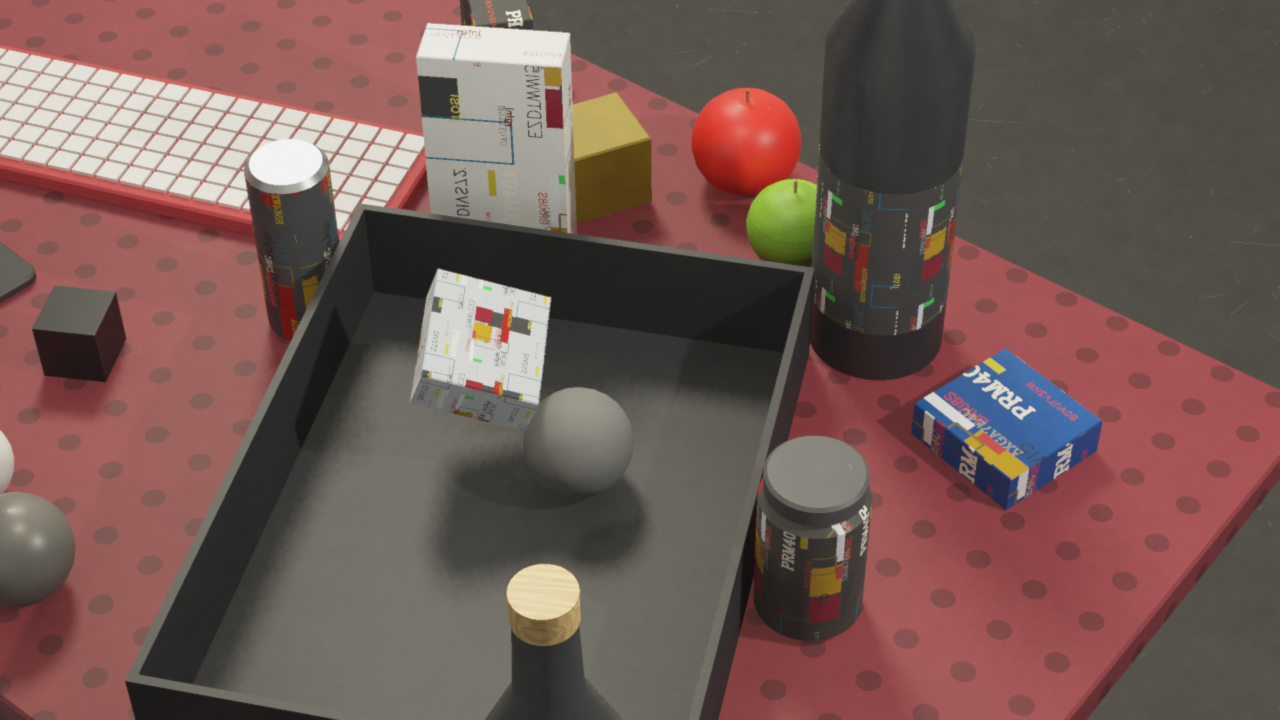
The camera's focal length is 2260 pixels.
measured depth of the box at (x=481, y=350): 1.3 metres
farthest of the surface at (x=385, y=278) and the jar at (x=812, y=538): the surface at (x=385, y=278)
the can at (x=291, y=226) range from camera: 1.4 metres
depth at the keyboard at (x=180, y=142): 1.6 metres
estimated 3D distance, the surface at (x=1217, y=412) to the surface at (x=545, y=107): 0.5 metres
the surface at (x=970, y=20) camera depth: 2.8 metres
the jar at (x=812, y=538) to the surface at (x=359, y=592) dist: 0.3 metres
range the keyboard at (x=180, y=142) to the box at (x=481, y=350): 0.4 metres
